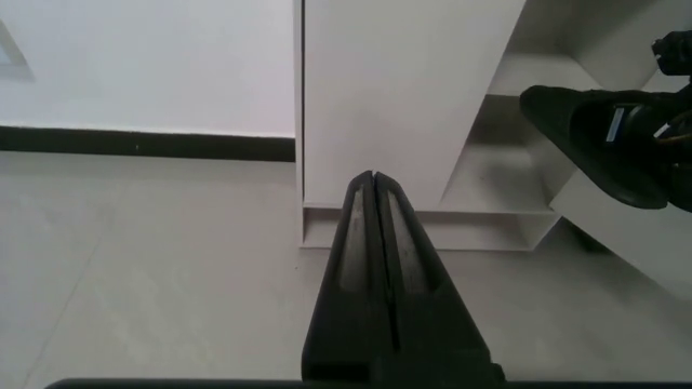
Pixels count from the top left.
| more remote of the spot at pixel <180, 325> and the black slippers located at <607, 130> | spot at pixel <180, 325> |
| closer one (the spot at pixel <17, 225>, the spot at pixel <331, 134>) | spot at pixel <331, 134> |
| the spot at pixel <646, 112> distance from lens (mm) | 336 |
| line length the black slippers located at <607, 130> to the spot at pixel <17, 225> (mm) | 1026 |
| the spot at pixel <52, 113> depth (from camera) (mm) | 789 |
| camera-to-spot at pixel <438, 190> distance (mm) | 646 |
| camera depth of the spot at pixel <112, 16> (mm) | 666 |
